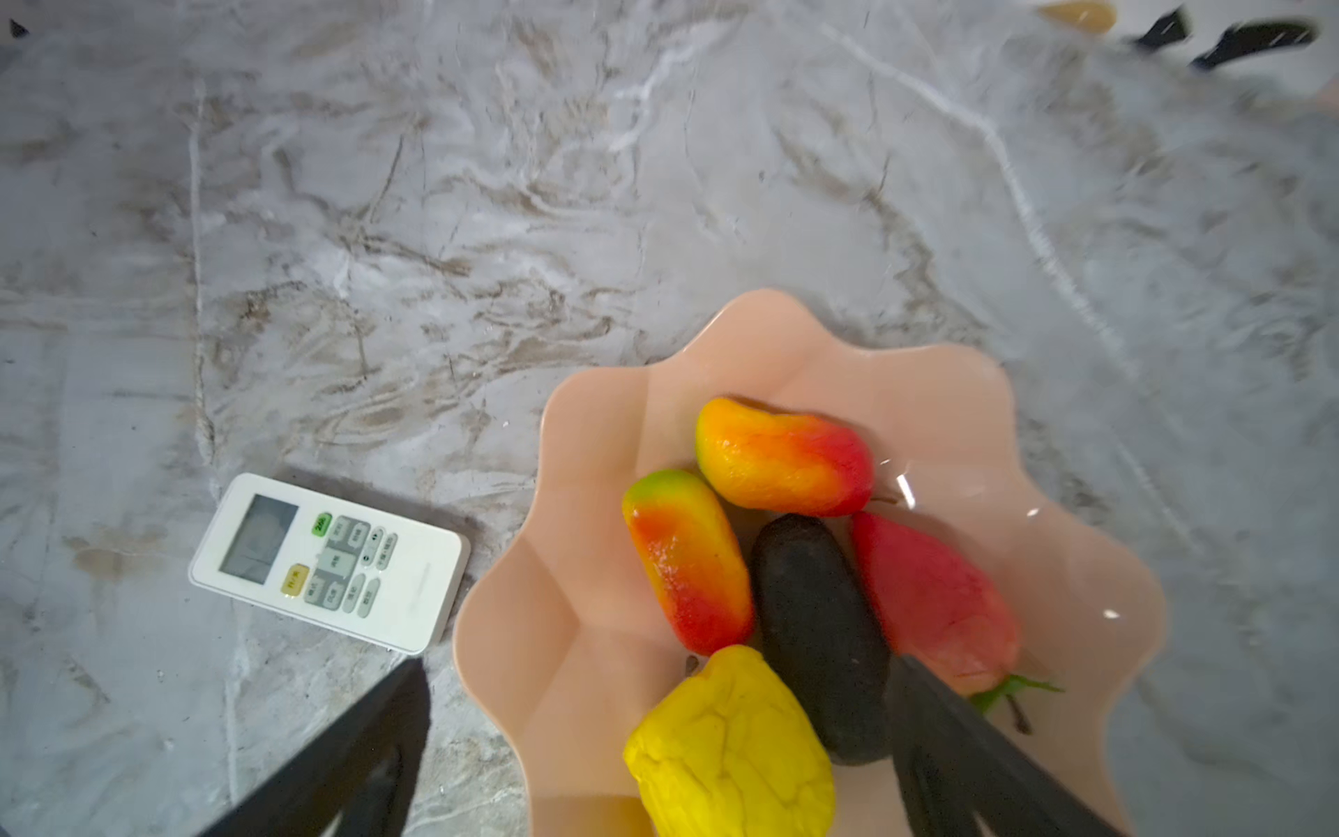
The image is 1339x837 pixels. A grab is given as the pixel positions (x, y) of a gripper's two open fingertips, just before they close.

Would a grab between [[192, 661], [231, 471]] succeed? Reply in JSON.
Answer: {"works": false, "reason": "slips"}

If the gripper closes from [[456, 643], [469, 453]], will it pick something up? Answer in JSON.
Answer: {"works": false, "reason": "slips"}

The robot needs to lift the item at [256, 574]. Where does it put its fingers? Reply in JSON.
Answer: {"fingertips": [[308, 642], [373, 485]]}

